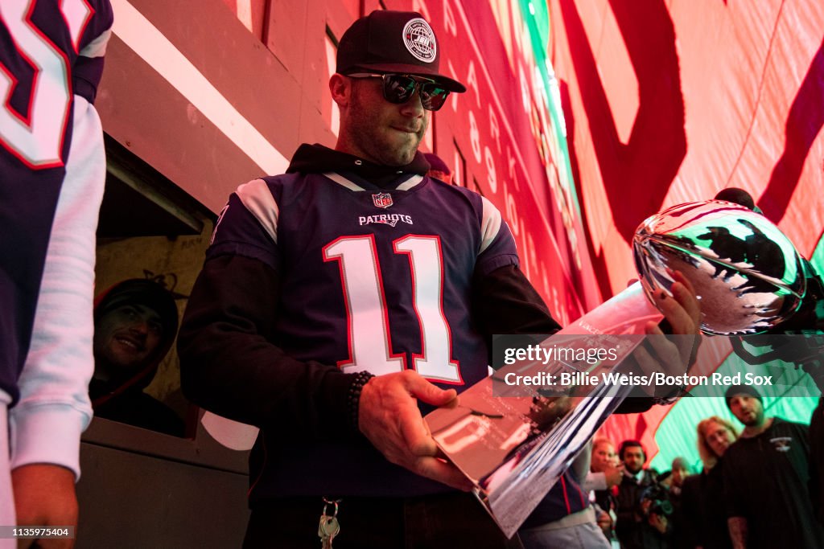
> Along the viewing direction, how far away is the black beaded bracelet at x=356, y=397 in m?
The distance from the camera to the black beaded bracelet at x=356, y=397 is 1.35 m.
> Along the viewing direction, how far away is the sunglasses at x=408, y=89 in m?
The distance from the camera to the sunglasses at x=408, y=89 is 1.79 m.
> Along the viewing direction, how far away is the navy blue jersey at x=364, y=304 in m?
The distance from the camera to the navy blue jersey at x=364, y=304 is 1.57 m.
